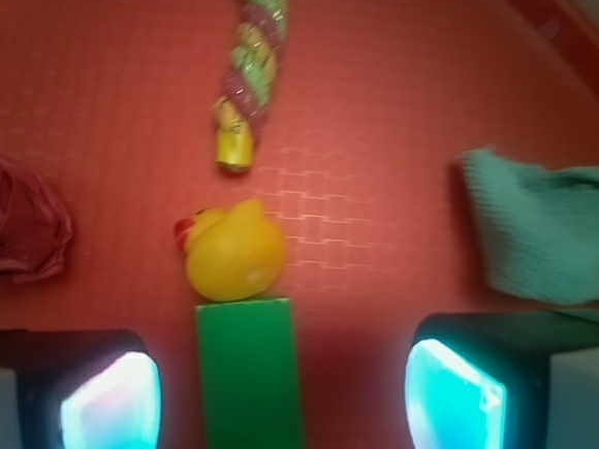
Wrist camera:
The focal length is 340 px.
**Question:** What distance separates point <364, 206> from the camera, in cm? Answer in JSON.
**Answer:** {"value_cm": 12.6}

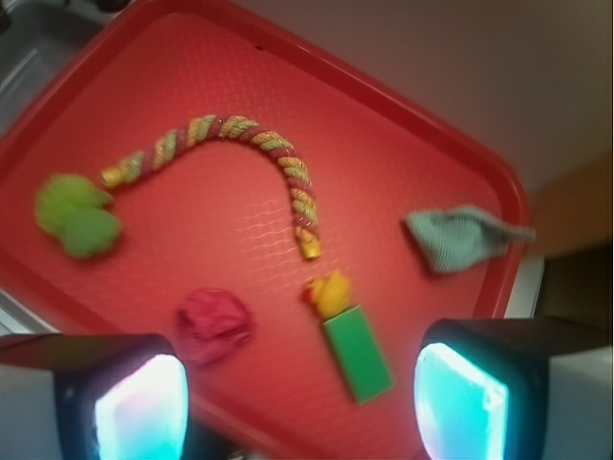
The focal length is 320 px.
**Question:** What distance separates point <599, 142> from the camera, in cm? Answer in JSON.
**Answer:** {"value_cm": 22.3}

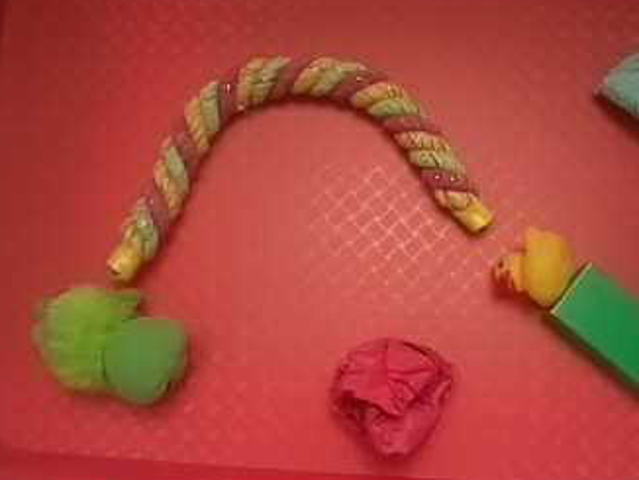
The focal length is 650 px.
**Question:** What distance separates point <506, 32> from the camera, in cm? Answer in JSON.
**Answer:** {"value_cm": 31.2}

